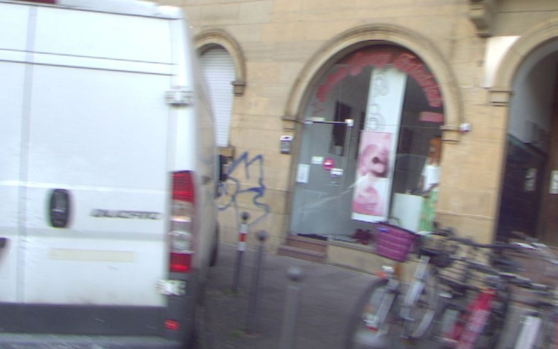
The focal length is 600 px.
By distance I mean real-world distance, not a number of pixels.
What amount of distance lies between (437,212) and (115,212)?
588 centimetres

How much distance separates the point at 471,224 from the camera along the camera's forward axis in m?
8.23

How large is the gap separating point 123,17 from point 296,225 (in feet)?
23.5

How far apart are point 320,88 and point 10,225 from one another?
7151mm

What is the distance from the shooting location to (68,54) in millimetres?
3715

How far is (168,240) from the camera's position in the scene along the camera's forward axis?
12.2 feet

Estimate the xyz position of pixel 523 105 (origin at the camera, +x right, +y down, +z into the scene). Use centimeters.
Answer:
(364, -99, 870)

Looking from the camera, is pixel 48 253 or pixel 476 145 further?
pixel 476 145

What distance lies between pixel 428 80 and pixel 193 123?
20.2 feet

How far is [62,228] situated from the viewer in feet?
11.8

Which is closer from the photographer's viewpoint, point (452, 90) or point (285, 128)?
point (452, 90)

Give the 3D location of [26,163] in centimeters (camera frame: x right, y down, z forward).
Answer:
(-148, -6, 366)

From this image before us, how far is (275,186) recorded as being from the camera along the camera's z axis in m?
10.3

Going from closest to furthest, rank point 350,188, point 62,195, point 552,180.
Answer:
point 62,195, point 552,180, point 350,188

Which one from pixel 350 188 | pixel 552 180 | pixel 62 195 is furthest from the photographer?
pixel 350 188

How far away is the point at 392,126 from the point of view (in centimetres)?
952

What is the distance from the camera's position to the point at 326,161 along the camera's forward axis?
1038cm

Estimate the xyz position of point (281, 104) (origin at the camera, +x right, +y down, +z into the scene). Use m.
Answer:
(0.05, -1.15, 10.39)

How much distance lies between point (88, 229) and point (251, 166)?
7.03 meters

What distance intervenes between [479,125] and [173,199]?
5786mm

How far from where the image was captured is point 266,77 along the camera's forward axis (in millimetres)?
10642

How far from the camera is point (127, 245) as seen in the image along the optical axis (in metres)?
3.70

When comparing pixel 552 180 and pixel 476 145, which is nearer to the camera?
pixel 476 145
